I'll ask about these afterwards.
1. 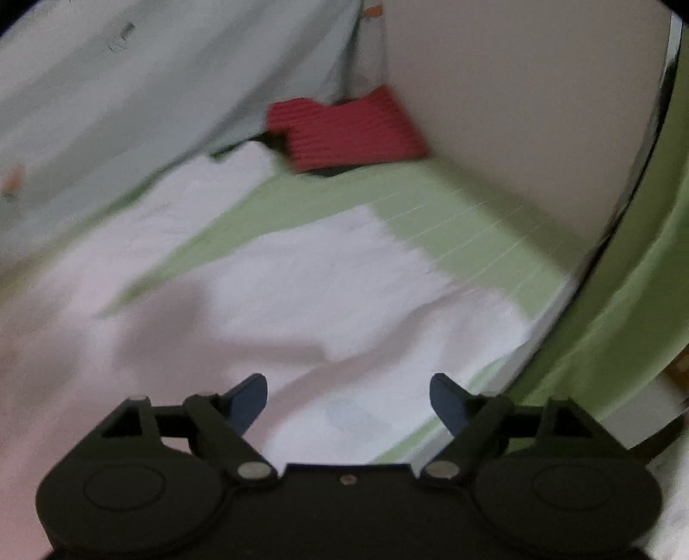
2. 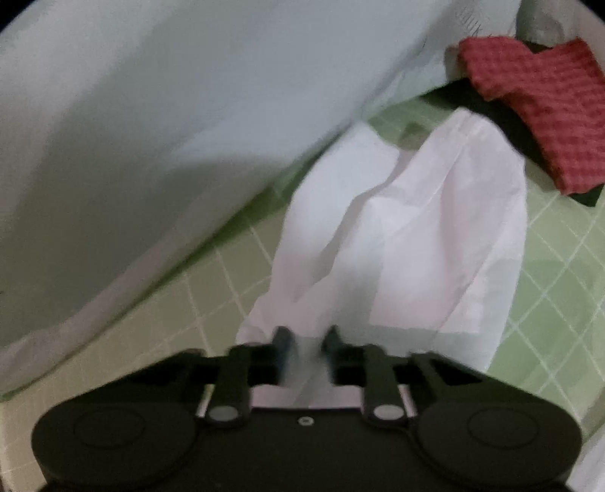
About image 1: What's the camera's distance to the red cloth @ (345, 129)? 497 mm
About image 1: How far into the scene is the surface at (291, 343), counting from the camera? 255 mm
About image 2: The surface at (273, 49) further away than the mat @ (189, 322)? no
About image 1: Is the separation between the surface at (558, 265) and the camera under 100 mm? no
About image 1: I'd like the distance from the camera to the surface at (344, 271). 316 mm
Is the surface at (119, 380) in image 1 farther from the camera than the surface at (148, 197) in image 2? yes
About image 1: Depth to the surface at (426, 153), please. 542 mm
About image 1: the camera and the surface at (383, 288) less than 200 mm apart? no
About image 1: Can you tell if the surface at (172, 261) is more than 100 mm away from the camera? yes
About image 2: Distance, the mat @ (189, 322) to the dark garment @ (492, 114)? 328 mm
